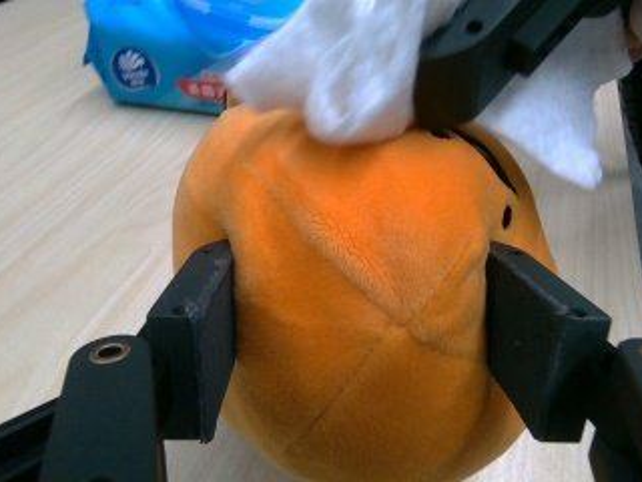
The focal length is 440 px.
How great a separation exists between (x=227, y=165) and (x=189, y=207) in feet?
0.048

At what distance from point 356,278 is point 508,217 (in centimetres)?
4.3

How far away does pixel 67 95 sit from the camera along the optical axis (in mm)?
322

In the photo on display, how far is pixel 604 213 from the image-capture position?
23.6 cm

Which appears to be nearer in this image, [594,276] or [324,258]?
[324,258]

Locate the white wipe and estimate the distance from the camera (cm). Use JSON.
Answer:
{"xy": [344, 69], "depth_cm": 9.0}

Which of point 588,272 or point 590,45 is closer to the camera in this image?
point 590,45

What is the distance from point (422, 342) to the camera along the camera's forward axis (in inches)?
3.11

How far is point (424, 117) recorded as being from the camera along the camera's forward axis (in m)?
0.099

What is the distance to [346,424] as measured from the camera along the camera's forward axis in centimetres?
8.1

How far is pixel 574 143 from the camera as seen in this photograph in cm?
10.3

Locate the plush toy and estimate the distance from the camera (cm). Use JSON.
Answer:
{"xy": [364, 302], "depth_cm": 7.8}

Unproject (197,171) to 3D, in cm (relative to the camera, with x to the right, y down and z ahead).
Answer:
(-2.8, -1.6, 9.7)

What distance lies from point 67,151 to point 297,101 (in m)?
0.239

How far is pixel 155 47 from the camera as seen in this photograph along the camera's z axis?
26.7 centimetres

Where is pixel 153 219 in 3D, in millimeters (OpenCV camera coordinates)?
(-90, -11, 231)

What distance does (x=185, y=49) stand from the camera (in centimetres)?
26.3

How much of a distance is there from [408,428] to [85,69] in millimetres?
384

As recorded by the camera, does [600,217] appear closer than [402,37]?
No
